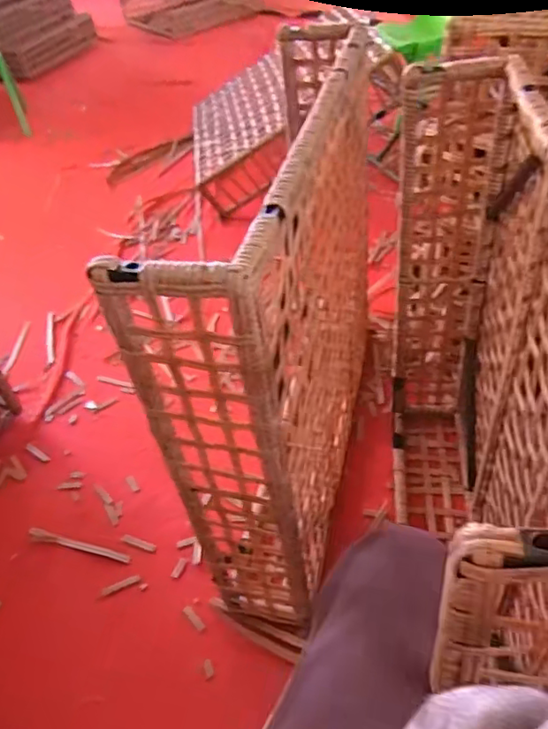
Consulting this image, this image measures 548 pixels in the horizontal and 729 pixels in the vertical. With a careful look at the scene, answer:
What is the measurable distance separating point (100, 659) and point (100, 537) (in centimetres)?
20.0

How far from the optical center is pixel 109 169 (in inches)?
80.42

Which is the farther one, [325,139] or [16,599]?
[16,599]

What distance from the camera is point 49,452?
1.115 meters

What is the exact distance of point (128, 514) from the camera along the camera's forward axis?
1.006 meters

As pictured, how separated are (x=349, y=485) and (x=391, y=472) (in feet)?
0.254

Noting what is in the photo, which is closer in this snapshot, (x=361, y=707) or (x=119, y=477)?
(x=361, y=707)

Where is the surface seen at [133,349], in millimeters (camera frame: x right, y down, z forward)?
(-120, -13, 491)

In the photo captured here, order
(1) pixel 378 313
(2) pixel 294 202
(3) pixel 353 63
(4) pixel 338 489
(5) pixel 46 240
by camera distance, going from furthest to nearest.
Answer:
(5) pixel 46 240, (1) pixel 378 313, (4) pixel 338 489, (3) pixel 353 63, (2) pixel 294 202

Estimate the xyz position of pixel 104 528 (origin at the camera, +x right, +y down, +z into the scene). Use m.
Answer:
(-0.293, 0.284, 0.989)

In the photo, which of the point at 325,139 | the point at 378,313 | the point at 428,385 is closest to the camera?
the point at 325,139

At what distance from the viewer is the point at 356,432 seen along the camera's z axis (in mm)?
1076

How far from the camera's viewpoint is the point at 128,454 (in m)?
1.084

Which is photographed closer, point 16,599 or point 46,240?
point 16,599

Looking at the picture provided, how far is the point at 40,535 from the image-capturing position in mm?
946

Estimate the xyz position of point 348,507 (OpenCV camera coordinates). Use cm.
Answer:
(12.6, 24.2, 96.3)

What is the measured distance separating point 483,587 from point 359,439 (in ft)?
2.657

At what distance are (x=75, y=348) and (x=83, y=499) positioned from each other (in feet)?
1.390

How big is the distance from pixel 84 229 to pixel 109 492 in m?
0.984

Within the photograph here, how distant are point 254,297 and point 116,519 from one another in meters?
0.711

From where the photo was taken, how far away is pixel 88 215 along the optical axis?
177.9 cm

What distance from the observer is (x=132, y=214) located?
5.804 ft

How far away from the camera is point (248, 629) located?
84.8 centimetres
